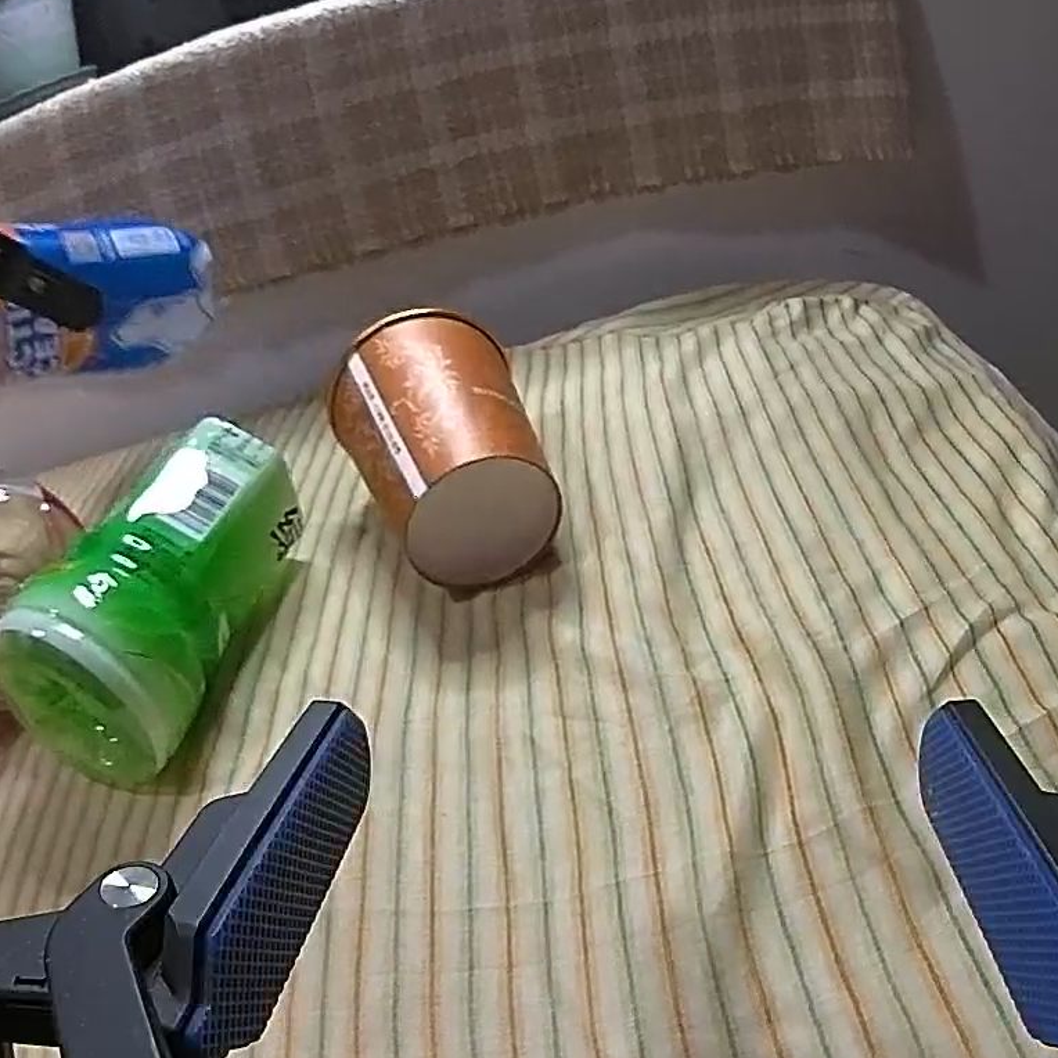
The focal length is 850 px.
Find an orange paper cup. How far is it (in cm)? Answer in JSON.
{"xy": [449, 445], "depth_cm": 24.7}
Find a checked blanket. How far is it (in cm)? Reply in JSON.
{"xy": [456, 92], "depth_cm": 36.3}
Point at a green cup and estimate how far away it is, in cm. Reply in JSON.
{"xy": [151, 604], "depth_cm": 20.7}
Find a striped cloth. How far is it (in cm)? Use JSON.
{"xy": [802, 673], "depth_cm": 21.9}
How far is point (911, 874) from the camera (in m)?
0.166
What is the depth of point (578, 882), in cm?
17.9
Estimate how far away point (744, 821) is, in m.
0.184
